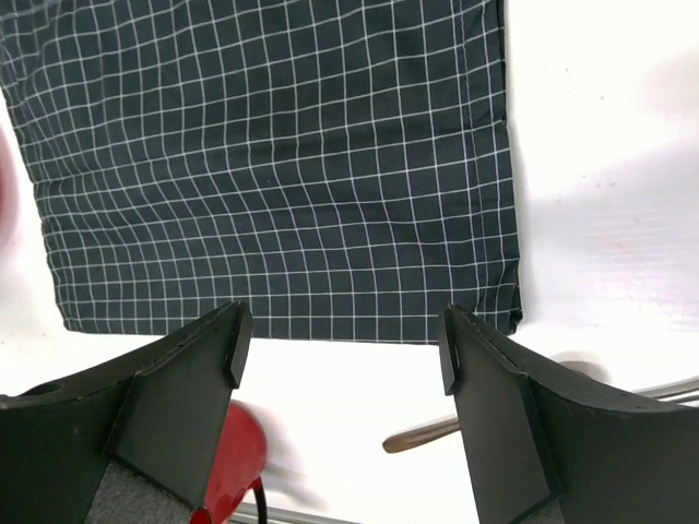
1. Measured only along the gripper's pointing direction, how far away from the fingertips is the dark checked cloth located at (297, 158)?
6.1 in
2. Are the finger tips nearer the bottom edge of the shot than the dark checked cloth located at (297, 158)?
yes
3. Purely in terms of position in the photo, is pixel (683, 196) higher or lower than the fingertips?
higher
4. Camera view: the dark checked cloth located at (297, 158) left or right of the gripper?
left
